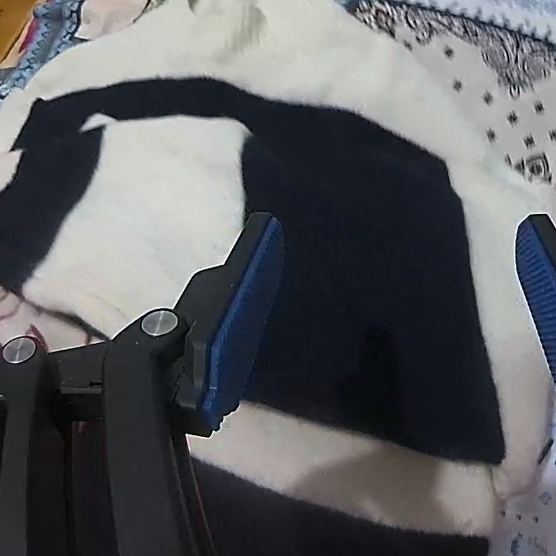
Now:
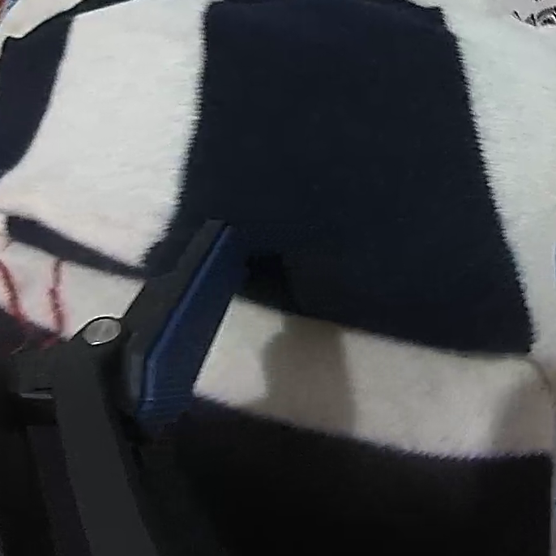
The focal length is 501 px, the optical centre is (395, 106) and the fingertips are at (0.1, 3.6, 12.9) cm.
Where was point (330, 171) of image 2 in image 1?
[336, 310]
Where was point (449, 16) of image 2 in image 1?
[452, 172]
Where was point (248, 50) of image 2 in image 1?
[275, 188]
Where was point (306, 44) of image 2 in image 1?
[323, 191]
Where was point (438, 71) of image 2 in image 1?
[432, 227]
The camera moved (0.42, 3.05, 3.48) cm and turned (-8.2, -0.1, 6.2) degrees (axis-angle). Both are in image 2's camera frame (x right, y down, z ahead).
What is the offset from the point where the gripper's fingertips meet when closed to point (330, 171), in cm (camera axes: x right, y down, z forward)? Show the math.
Match in image 1: (336, 310)
Lens distortion: too large to triangulate
Depth ≈ 15.0 cm
Right of the camera = (x - centre x) * depth / focal length = (330 - 395) * 15.0 / 501 = -1.9 cm
Down from the camera = (y - centre y) * depth / focal length = (171 - 106) * 15.0 / 501 = 1.9 cm
Offset = (right, down, depth) - fingertips = (-1.9, 1.9, 15.0) - (0.1, 3.6, 12.9) = (-2.0, -1.7, 2.1) cm
Between the fingers? no
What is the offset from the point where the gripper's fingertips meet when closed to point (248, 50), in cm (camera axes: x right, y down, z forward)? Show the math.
Match in image 1: (275, 188)
Lens distortion: too large to triangulate
Depth ≈ 18.0 cm
Right of the camera ≈ -5.5 cm
Down from the camera ≈ -2.1 cm
Offset = (right, down, depth) - fingertips = (-5.5, -2.1, 18.0) - (0.1, 3.6, 12.9) = (-5.6, -5.7, 5.1) cm
Between the fingers? no
